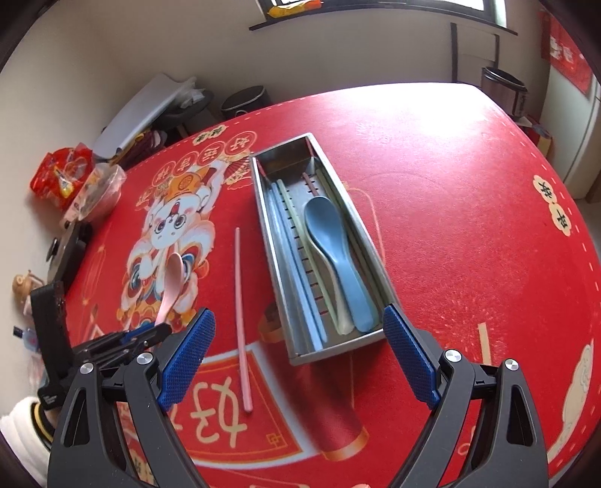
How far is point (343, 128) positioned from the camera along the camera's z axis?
355 millimetres

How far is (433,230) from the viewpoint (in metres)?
0.22

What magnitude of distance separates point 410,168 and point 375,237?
123 millimetres

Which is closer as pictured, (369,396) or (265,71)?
(369,396)

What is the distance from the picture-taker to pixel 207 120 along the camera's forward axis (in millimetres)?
1085

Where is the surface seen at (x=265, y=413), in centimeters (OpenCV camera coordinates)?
(-3.1, 15.9, 18.3)

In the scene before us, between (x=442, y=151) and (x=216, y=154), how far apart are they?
0.41m

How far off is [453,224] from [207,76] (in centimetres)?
128.7

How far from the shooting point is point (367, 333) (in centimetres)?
19.4

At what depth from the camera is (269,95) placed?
103.7cm

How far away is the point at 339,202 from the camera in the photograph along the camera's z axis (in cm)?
24.7

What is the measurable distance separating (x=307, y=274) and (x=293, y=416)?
0.479 feet

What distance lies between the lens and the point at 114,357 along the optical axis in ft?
0.47

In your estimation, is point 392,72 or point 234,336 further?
point 392,72

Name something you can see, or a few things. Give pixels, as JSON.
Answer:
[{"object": "brushed-metal utensil tray", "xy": [280, 240]}]

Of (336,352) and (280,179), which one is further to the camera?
(280,179)

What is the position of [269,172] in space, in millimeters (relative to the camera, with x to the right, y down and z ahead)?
(-41, -117, 338)

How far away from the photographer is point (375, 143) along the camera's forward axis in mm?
315
